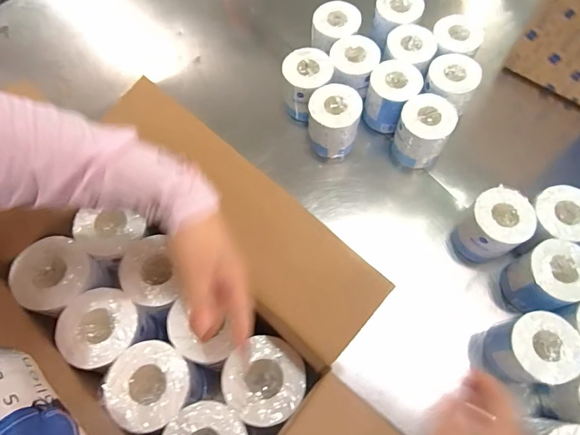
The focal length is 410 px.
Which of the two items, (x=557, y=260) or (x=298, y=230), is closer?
(x=298, y=230)

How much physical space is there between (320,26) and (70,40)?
2.179 ft

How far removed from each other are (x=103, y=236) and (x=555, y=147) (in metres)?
1.008

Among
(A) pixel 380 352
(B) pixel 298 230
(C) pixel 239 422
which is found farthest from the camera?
(A) pixel 380 352

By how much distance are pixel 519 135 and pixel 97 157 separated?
1.002m

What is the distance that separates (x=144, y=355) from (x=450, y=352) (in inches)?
21.43

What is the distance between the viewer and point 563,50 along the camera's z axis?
2.679 feet

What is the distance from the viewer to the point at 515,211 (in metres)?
0.671

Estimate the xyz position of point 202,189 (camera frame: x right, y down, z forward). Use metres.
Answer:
(-0.074, -0.024, 0.345)

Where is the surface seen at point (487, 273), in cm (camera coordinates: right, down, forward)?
(36.8, 10.3, 75.4)

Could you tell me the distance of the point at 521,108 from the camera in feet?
3.160

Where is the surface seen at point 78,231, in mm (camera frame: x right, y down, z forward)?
(-296, 20, 566)

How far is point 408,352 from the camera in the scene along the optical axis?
78.9 centimetres

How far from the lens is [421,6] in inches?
34.19

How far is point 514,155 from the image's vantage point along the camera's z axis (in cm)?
103.9

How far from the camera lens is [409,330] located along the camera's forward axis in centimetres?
80.7

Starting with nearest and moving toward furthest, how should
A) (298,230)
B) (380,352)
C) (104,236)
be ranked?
(298,230), (104,236), (380,352)

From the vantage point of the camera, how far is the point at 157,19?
1.070 m

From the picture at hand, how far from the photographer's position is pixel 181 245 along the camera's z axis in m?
0.338

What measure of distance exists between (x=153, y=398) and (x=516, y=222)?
599 millimetres

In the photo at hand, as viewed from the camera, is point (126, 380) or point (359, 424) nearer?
point (359, 424)

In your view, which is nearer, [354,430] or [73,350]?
[354,430]

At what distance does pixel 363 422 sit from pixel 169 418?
239 mm
